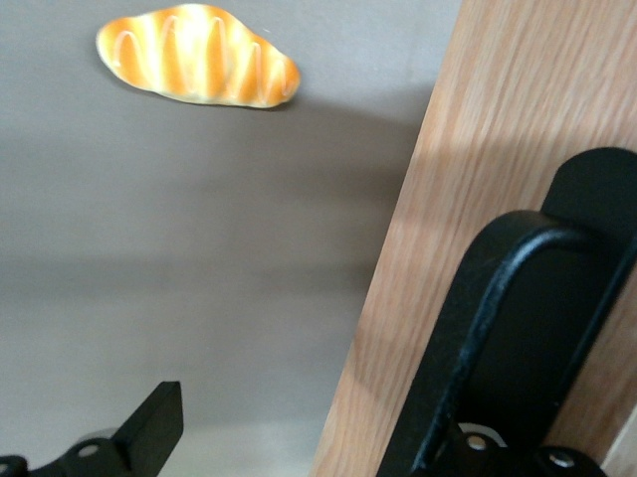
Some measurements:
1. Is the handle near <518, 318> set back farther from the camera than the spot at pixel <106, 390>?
no
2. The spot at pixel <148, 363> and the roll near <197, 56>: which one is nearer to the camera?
the roll near <197, 56>
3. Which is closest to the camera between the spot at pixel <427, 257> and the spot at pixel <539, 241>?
the spot at pixel <539, 241>
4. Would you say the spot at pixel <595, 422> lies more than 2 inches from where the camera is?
yes
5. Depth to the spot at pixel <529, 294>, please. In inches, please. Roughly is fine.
~4 inches
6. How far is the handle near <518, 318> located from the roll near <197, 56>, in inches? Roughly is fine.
~10 inches
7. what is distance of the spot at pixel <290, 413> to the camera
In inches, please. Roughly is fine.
~17 inches
